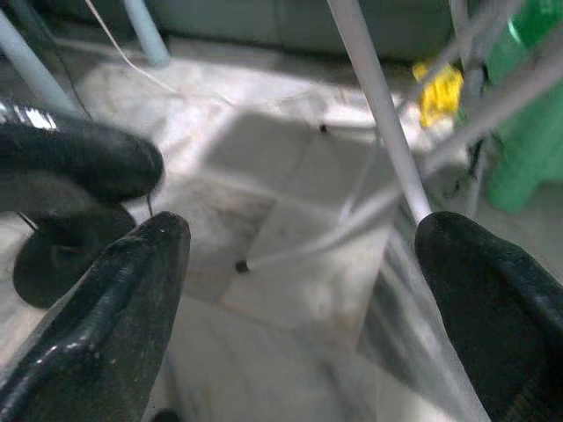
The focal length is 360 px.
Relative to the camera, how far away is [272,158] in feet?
3.204

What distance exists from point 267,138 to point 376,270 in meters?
0.492

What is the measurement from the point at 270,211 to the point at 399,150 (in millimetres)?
471

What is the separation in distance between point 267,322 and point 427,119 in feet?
2.377

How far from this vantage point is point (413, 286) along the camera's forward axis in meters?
0.732

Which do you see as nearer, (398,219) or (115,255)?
(115,255)

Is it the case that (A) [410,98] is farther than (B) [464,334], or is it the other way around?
(A) [410,98]

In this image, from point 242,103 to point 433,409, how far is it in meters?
0.943

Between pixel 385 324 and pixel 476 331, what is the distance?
674 mm

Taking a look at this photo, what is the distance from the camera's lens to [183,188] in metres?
0.953

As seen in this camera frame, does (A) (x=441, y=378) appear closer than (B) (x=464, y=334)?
No

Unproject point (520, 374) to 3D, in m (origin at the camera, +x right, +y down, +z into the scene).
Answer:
(0.042, 0.029, 0.062)

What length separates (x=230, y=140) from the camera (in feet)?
3.422

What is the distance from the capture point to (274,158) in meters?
0.975

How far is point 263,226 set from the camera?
85.2 cm

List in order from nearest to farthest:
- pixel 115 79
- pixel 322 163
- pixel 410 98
1. pixel 410 98
2. pixel 322 163
3. pixel 115 79

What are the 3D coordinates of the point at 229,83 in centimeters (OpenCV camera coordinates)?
(-17.2, -42.0, 120.5)

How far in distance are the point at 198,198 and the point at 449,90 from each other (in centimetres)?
77.6

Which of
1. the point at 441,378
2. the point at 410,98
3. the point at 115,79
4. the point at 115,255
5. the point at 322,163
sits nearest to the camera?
the point at 115,255

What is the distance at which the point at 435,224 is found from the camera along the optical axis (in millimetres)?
93

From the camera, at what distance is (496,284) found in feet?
0.221

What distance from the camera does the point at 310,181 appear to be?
0.911 m

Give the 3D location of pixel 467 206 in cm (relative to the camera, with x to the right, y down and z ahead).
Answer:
(44.3, -0.3, 83.1)
